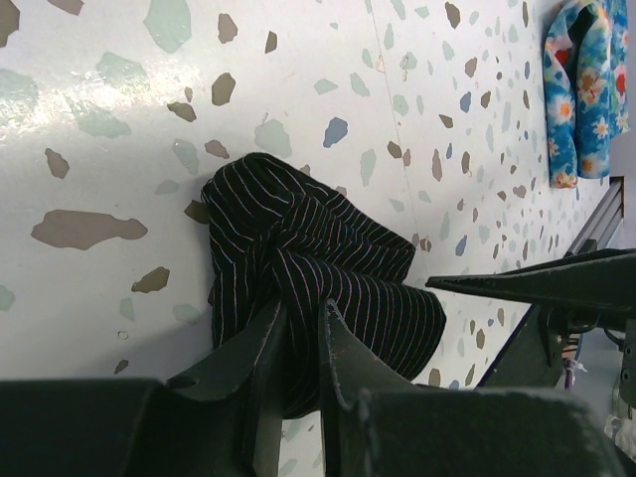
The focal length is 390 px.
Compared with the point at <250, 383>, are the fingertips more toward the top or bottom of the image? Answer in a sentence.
The fingertips are closer to the top edge than the point at <250, 383>.
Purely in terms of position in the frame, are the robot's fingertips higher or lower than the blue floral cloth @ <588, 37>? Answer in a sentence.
The robot's fingertips are lower in the frame.
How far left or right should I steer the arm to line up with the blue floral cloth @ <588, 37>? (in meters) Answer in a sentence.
Seen from the wrist camera, the blue floral cloth @ <588, 37> is offset from the fingertips by 0.247 meters to the right.
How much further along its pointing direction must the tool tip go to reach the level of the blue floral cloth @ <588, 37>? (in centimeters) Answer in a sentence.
Depth-wise, along the approach, the blue floral cloth @ <588, 37> lies in front of the fingers by 28.3 centimeters.
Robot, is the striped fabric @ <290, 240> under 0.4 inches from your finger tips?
no
